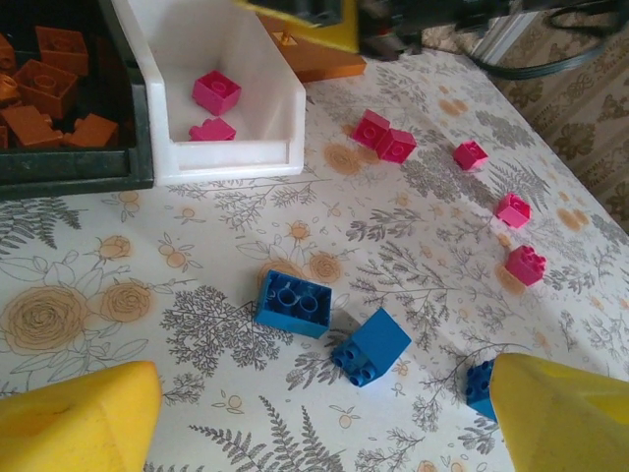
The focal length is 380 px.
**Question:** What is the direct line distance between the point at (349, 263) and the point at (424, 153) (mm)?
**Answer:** 227 mm

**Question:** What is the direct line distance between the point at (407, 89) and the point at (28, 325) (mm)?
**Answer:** 537 mm

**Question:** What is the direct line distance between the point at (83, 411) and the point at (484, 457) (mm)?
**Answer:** 291 mm

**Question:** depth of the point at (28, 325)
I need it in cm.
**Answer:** 20.6 cm

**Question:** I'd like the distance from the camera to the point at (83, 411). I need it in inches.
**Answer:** 2.7 in

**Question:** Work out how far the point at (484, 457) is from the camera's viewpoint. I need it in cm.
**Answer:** 27.3 cm

